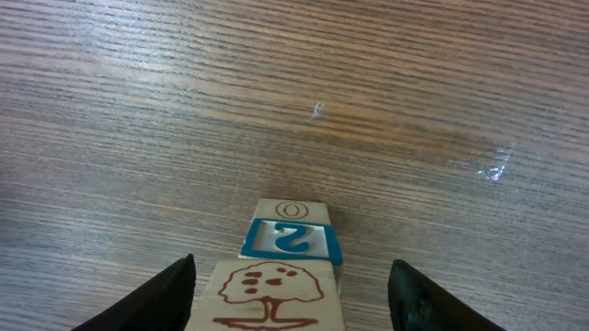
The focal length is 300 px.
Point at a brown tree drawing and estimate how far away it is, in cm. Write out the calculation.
Location: (272, 283)
Edges: (223, 296), (323, 296)
Span in the image = 323 - 223 = 100 px
True span ≈ 2.2 cm
Depth = focal length * true span / span in the image = 300 * 2.2 / 100 = 6.6 cm
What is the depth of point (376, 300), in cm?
15.0
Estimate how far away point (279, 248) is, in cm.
8.9
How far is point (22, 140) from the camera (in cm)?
13.9
